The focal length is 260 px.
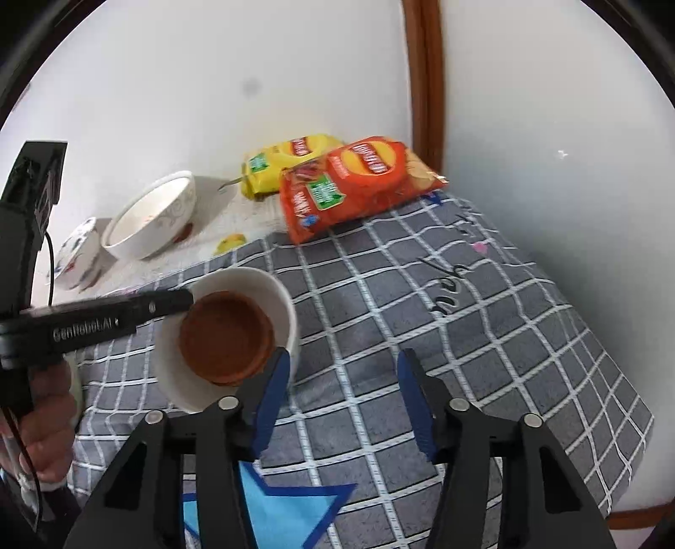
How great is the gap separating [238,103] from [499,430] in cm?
52.0

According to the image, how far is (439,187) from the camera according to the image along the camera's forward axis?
0.971 ft

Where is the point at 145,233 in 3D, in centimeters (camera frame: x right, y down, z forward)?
(-27.2, -7.5, 27.7)

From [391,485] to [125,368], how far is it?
302 millimetres

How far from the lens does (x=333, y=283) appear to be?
24.5 cm

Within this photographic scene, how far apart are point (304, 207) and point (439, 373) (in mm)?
211

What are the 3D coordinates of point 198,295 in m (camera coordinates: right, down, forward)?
(-0.124, 0.007, 0.199)

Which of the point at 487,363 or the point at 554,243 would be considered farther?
the point at 554,243

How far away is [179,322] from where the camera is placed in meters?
0.19

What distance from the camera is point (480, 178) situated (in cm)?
39.3

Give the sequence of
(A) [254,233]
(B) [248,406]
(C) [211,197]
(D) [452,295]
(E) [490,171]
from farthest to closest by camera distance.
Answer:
1. (C) [211,197]
2. (E) [490,171]
3. (A) [254,233]
4. (D) [452,295]
5. (B) [248,406]

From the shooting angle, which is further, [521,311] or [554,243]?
[554,243]

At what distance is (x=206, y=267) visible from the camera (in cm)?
28.9

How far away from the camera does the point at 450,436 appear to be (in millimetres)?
64

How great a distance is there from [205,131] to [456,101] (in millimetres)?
460

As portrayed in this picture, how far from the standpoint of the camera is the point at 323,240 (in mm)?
297

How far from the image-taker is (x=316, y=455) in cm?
15.8

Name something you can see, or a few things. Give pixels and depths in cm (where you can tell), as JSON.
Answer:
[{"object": "small patterned bowl", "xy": [78, 253]}, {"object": "red chip bag", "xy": [354, 181], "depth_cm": 27.7}, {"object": "white bowl", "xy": [274, 291], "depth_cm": 19.1}, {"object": "yellow chip bag", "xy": [282, 165]}]
